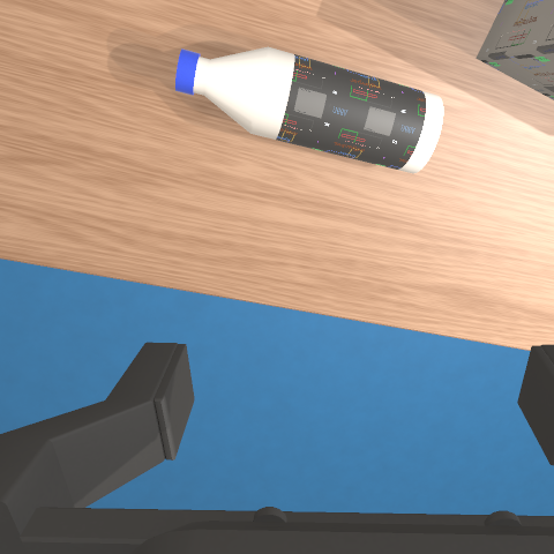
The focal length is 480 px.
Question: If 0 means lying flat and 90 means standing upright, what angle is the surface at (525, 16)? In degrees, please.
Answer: 90°.

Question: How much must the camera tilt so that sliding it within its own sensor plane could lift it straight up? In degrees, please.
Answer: 69°.

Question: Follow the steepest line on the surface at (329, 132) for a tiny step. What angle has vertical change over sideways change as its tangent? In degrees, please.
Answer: 29°.

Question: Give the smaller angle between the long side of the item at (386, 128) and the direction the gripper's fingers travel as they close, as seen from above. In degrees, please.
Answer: 15°.

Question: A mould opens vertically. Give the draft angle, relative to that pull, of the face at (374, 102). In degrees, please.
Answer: 65°.

